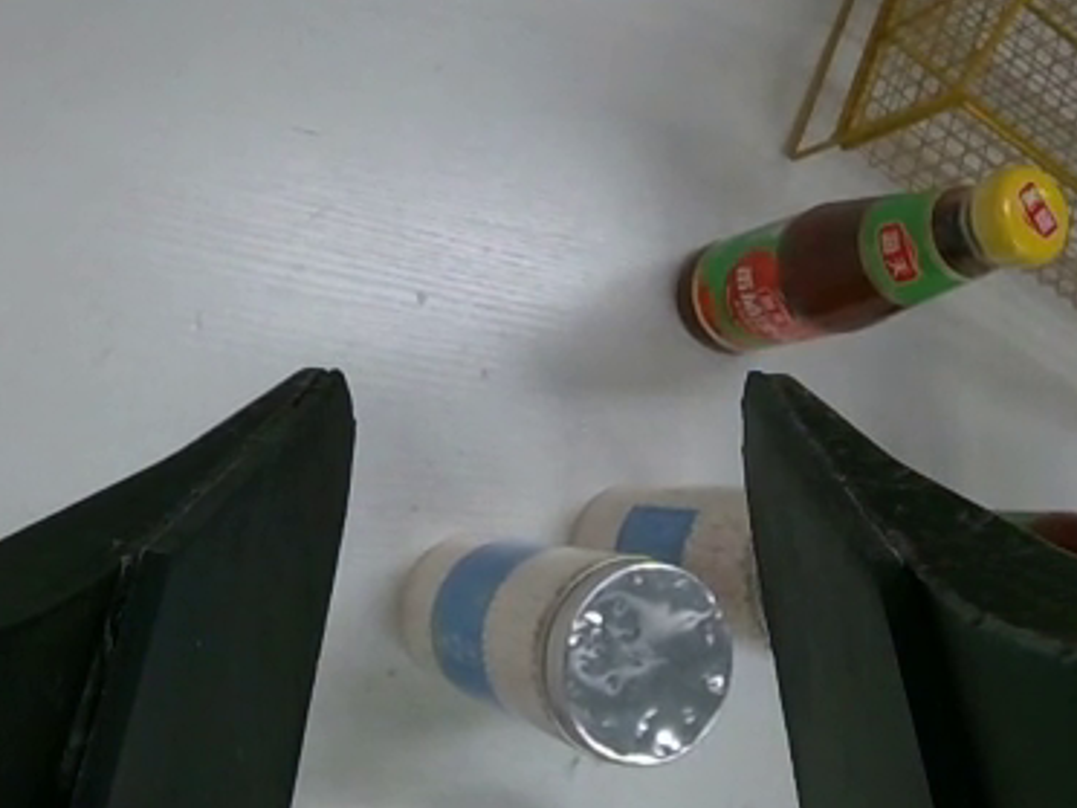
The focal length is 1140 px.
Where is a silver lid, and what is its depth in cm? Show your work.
Location: (635, 647)
Edge pixels: (638, 560), (638, 763)
Size in pixels = 763 − 560 = 203 px
Physical size ≈ 5.6 cm
Depth = focal length × physical size / size in pixels = 1140 × 5.6 / 203 = 31.4 cm
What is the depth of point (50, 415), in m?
0.399
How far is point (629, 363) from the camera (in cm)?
50.6
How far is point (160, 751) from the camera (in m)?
0.084
